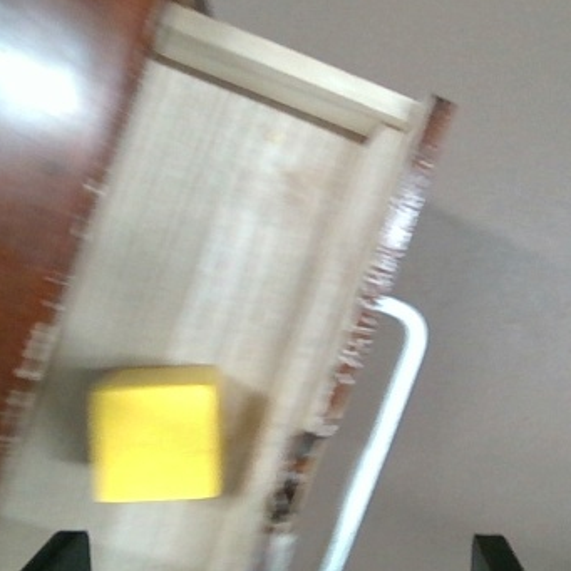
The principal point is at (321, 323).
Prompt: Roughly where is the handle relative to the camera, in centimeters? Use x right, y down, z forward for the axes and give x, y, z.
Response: (3.7, 8.9, 45.9)

